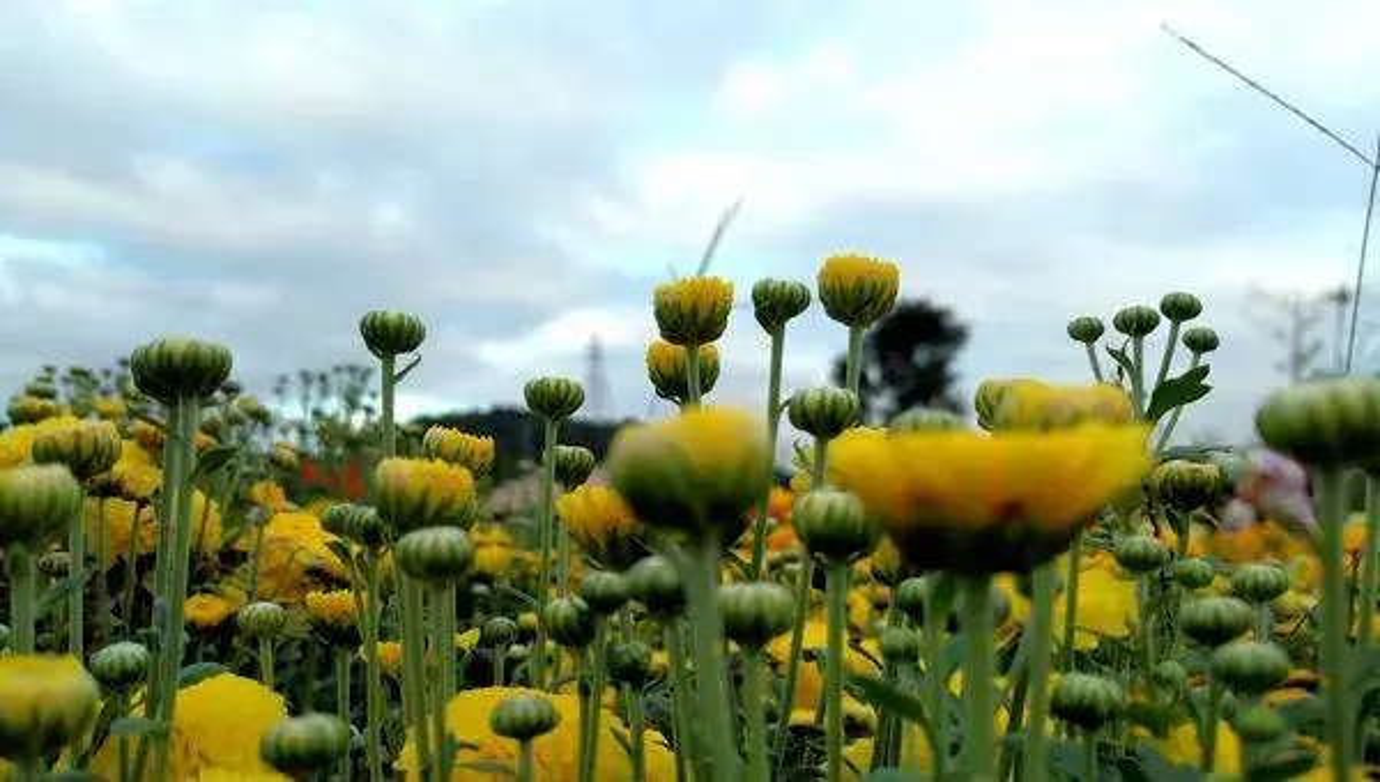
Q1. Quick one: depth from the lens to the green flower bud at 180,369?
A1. Close to 60.4 cm.

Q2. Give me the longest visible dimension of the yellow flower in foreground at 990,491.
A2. 5.5 cm or so.

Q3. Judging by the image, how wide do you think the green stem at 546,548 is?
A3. The green stem at 546,548: about 0.4 cm.

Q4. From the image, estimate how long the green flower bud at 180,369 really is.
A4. I'd guess 2.6 cm.

